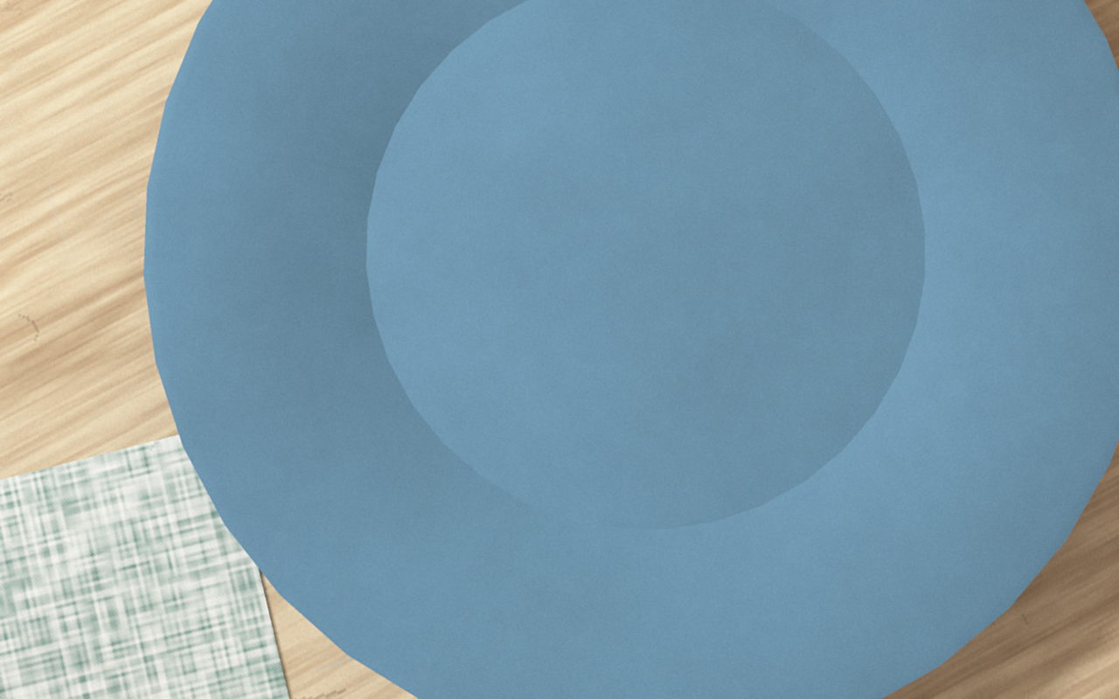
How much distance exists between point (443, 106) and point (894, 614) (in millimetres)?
163

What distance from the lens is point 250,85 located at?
1.086 feet

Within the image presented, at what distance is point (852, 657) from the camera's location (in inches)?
12.62

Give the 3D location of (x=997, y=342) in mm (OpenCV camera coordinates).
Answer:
(105, -2, 330)

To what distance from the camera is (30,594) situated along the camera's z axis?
0.336m

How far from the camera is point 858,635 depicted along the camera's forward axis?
32.2 centimetres

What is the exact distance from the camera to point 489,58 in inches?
13.44

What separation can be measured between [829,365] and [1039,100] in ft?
0.265

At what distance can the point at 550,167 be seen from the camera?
13.37 inches

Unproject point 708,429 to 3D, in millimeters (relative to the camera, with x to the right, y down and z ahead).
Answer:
(36, 19, 335)

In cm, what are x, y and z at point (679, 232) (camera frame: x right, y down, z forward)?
(2.9, -2.9, 33.8)

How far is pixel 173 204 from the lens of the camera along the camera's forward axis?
1.071 feet

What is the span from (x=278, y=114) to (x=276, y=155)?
10mm

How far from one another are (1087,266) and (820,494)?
83mm

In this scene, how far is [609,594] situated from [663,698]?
0.027 m

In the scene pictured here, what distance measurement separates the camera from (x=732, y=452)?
0.335 meters

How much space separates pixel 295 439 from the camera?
32.7 cm

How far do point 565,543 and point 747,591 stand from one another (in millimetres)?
45
